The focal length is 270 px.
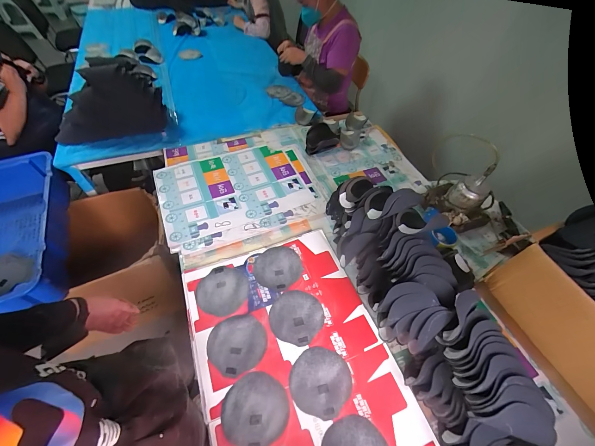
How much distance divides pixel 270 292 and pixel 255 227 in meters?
0.257

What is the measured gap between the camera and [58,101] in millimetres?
2004

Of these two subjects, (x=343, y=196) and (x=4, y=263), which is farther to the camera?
(x=4, y=263)

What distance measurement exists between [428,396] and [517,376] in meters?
0.183

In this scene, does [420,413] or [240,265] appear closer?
[420,413]

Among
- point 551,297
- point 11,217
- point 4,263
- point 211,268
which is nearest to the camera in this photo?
point 551,297

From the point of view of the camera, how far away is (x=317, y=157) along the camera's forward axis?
1.216m

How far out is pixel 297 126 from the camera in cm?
136.8

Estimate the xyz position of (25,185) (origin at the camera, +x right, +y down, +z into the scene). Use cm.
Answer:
(-122.0, -16.7, 119.0)

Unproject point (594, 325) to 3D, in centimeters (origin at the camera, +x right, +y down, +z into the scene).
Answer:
(63.2, 21.9, 56.5)

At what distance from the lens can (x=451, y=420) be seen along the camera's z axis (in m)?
0.577

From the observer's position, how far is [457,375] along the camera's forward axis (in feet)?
1.833

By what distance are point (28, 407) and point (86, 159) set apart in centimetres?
131.6

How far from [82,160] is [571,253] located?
1.742 m

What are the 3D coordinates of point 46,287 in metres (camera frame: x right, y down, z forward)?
(-0.799, 0.206, 0.845)

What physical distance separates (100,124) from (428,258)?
4.712 feet

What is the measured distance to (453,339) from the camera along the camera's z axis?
0.587 meters

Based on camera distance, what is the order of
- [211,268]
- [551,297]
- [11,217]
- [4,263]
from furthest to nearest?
[11,217] → [4,263] → [211,268] → [551,297]

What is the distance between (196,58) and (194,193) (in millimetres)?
1589

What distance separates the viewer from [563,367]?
0.622 m

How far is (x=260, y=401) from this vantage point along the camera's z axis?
61.9cm

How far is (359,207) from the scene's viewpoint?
2.559 feet
